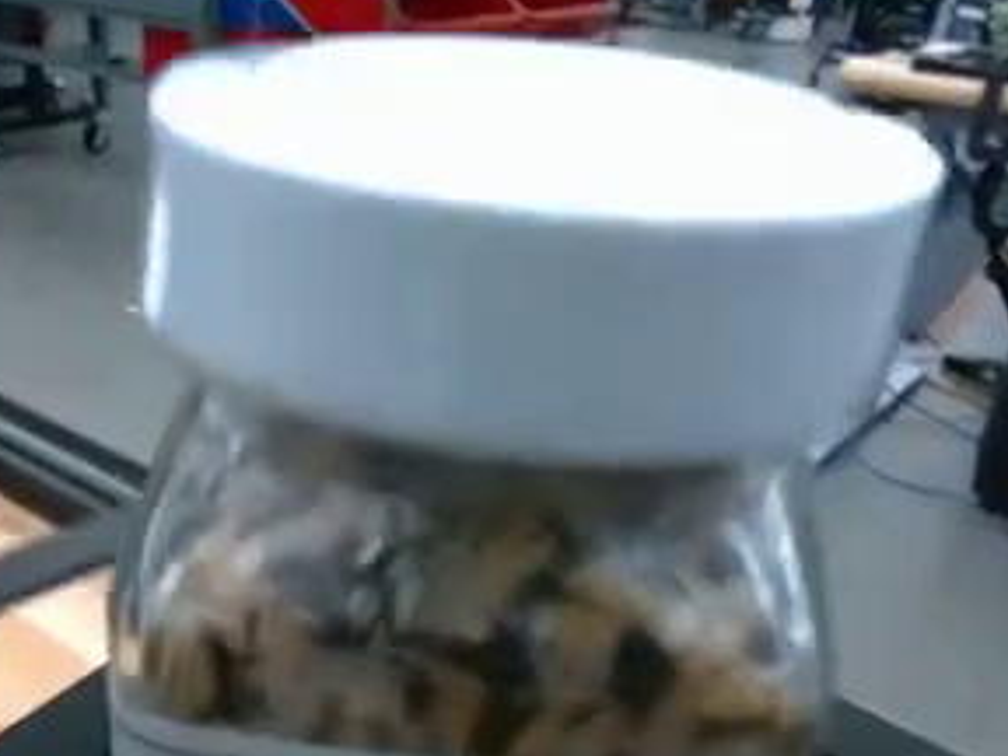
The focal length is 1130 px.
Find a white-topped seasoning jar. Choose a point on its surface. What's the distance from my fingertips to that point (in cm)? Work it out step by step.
Where the fingertips would meet: pixel (454, 691), depth ≈ 10.9 cm
White-topped seasoning jar: pixel (484, 530), depth ≈ 6.2 cm
Ahead = object depth - fingertip depth = 6.2 - 10.9 = -4.7 cm
Right of the fingertips ≈ -0.3 cm
Down from the fingertips ≈ -1.7 cm
Straight-line distance = √(ahead² + right² + down²) = √((-4.7)² + (-0.3)² + (-1.7)²) = 5.0 cm
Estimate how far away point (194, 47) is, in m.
3.142
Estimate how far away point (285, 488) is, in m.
0.065
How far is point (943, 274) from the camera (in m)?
2.427
